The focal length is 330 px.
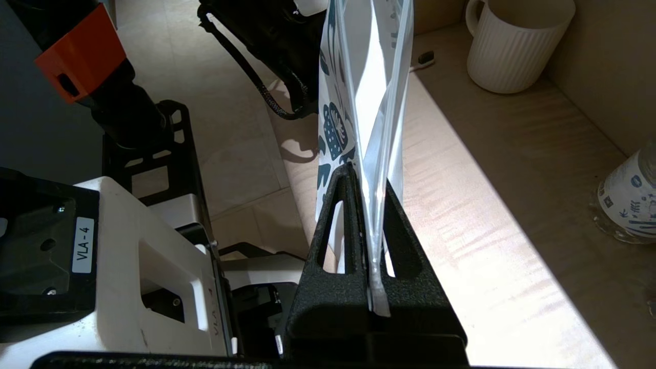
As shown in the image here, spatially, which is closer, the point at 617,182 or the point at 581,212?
the point at 617,182

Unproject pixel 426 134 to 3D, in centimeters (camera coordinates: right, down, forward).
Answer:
(11.7, -5.9, 40.1)

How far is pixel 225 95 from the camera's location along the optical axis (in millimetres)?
1559

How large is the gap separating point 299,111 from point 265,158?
0.993 metres

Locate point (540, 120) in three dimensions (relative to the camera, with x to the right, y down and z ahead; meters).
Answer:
(0.252, -0.075, 0.394)

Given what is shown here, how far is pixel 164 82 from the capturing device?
1.685m

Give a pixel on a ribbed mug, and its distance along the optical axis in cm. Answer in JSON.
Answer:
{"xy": [513, 41], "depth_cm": 35.6}

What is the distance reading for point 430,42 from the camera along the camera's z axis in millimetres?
482

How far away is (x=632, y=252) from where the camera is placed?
307 millimetres

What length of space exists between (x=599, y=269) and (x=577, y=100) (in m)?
0.208

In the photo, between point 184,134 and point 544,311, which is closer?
point 544,311

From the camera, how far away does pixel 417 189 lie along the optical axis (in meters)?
0.365

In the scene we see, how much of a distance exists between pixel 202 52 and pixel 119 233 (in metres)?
1.763

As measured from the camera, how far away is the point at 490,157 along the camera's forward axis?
0.376m

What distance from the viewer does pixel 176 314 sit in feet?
1.433

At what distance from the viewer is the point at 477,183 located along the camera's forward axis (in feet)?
1.186

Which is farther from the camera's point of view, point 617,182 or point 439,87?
point 439,87

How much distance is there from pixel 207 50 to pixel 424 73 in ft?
5.334
